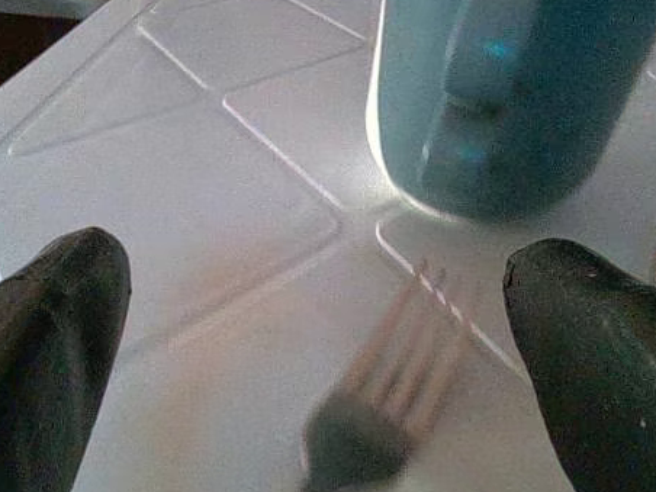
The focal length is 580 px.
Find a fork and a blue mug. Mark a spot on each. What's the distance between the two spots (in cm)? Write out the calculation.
Fork: pixel (367, 415), depth ≈ 12.8 cm
Blue mug: pixel (518, 45), depth ≈ 13.7 cm
Offset across the image ≈ 9.3 cm
Depth offset = 13.7 - 12.8 = 0.9 cm
Distance = √(offset across the image² + depth offset²) = √(9.3² + 0.9²) = 9.3 cm
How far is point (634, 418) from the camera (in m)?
0.067
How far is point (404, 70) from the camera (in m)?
0.164
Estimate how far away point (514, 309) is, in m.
0.099
